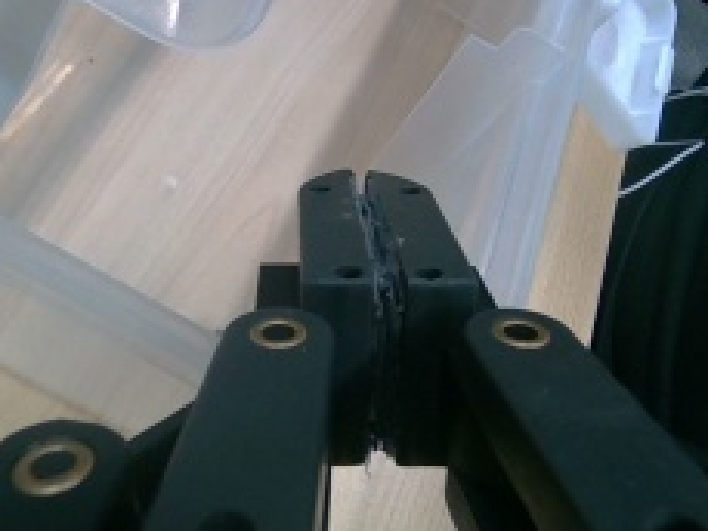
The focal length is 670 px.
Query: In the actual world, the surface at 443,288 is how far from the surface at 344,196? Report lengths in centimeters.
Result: 3.7
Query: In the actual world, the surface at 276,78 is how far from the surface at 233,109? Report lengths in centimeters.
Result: 2.4
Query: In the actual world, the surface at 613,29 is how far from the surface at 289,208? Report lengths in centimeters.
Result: 11.7
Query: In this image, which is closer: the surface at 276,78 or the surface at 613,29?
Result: surface at 613,29
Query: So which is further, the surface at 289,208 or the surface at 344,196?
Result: surface at 289,208
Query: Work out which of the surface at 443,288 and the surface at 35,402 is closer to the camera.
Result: surface at 443,288
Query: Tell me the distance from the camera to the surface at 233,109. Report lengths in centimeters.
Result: 23.3
